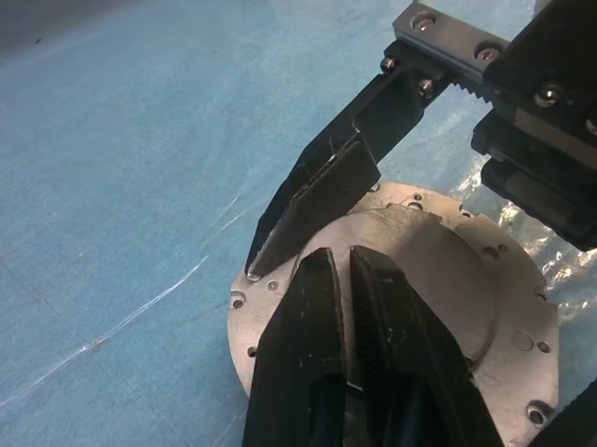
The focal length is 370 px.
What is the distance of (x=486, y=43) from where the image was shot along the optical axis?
0.276 ft

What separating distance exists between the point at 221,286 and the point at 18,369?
7.9cm

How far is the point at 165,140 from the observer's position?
0.210 m

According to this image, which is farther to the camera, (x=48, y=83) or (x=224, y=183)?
(x=48, y=83)

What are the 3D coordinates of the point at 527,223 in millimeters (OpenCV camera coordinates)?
(106, -2, 172)

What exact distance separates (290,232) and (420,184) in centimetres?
10.2

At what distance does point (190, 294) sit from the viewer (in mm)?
151

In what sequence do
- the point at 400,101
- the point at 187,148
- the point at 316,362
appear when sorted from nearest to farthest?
the point at 316,362, the point at 400,101, the point at 187,148

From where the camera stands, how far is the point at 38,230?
173 mm

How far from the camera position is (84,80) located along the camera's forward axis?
0.823ft

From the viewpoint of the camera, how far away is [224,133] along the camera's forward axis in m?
0.213

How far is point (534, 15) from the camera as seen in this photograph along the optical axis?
76mm

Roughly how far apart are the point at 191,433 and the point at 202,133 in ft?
0.512

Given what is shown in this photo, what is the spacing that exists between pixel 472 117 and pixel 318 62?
111 mm

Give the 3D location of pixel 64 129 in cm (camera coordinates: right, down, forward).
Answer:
(-14.4, -6.0, 21.8)

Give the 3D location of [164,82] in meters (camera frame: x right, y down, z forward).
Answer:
(-0.094, -0.100, 0.247)

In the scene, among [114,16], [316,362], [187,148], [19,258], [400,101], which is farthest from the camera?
[114,16]

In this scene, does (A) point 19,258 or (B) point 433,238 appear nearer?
(B) point 433,238

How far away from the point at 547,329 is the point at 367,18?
0.285 meters

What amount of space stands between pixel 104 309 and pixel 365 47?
244mm

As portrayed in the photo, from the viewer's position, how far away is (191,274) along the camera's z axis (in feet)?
0.515

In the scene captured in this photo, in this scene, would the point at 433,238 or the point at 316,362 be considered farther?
the point at 433,238

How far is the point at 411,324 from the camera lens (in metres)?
0.068
